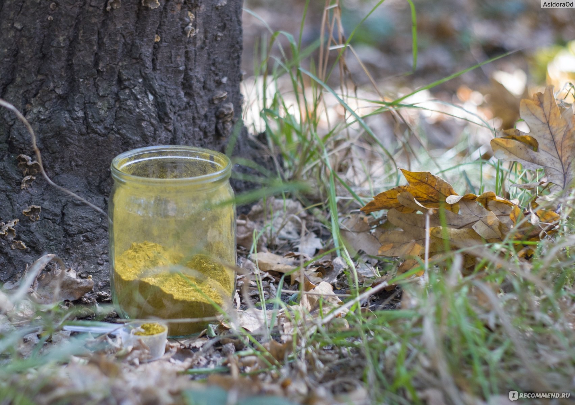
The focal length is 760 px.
Between the yellow dried leaf at (418, 190) and the glass jar at (172, 235), the distance is 188 mm.
Measured from the camera, the yellow dried leaf at (418, 190) is 572 mm away.
In the real scene, the white plastic measuring scoop at (129, 334) and the jar rim at (171, 153) are separated by 141 mm, point to point.
The camera is separated from the glass jar by 511 mm.
The distance from the camera to the jar rim is 561 mm.
From the camera's viewpoint, the farther of point (67, 65) and the white plastic measuring scoop is point (67, 65).
